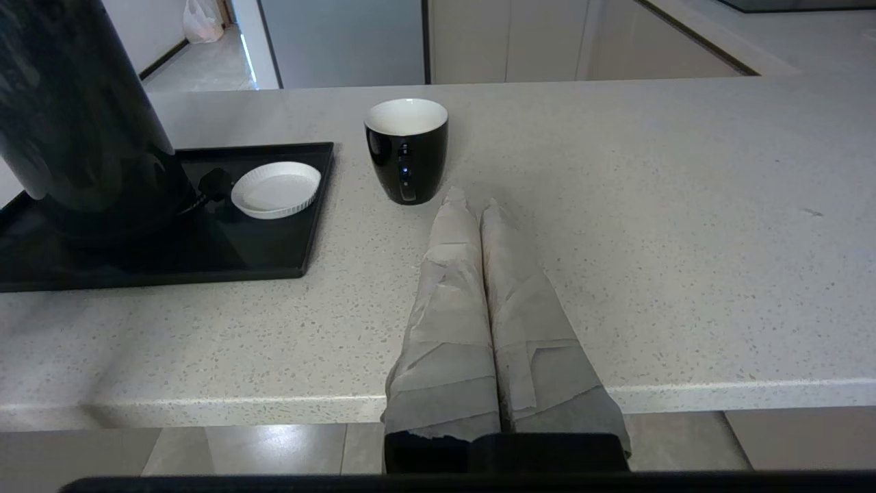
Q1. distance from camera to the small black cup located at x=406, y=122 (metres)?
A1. About 0.502m

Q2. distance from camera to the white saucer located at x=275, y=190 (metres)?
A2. About 0.519m

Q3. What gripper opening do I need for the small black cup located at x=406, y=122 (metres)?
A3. About 0.078m

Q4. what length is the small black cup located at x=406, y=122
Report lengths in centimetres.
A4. About 12.2cm

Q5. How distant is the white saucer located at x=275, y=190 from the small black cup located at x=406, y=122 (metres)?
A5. About 0.174m

